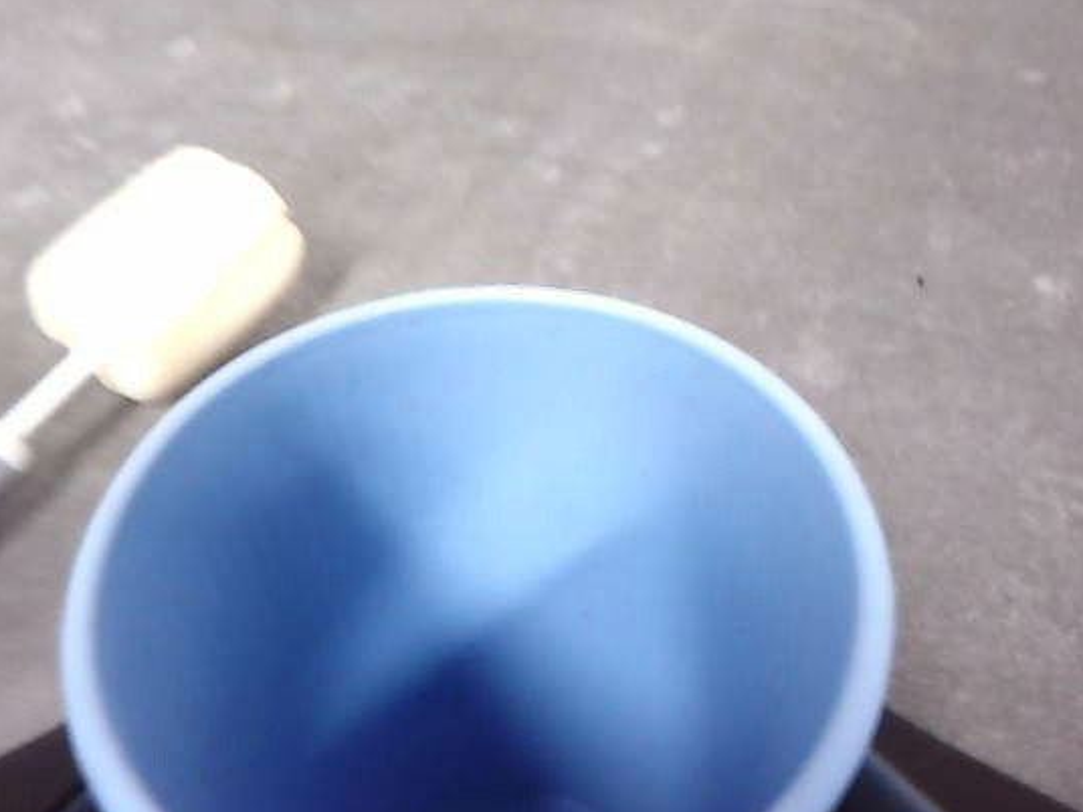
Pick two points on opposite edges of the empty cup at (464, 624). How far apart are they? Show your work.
True span ≈ 7.6 cm
Endpoints: (63, 624), (894, 624)
Apparent span = 894 - 63 = 831 px
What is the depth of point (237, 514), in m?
0.113
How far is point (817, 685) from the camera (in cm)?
9.0
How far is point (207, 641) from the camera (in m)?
0.109
